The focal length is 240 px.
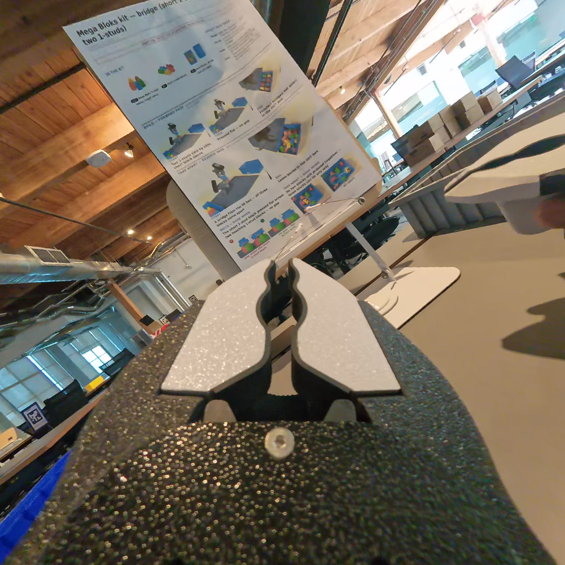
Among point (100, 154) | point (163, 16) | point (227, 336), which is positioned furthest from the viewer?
point (100, 154)

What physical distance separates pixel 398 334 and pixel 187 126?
1.505 feet

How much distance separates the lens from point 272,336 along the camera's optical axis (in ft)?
1.968

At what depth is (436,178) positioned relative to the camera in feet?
1.949

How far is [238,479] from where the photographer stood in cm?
4.4

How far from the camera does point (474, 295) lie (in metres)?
0.277

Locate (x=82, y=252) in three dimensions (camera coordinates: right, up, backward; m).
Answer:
(-4.187, 0.626, -4.971)

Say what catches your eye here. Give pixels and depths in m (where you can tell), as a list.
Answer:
- picture sheet (232,122): 0.403 m
- thin white stand (406,284): 0.393 m
- grey table (458,382)

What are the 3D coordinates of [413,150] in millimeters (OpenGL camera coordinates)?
(1285, 1299, -2329)

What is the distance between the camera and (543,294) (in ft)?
0.728

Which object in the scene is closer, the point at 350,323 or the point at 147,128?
the point at 350,323

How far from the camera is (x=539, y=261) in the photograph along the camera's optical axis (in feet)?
0.858

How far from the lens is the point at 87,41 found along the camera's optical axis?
1.118ft

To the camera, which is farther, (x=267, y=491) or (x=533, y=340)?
(x=533, y=340)

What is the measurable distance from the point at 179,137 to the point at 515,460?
0.522 meters

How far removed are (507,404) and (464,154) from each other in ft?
2.202

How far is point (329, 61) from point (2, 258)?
626.5cm

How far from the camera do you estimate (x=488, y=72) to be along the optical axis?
487.0cm
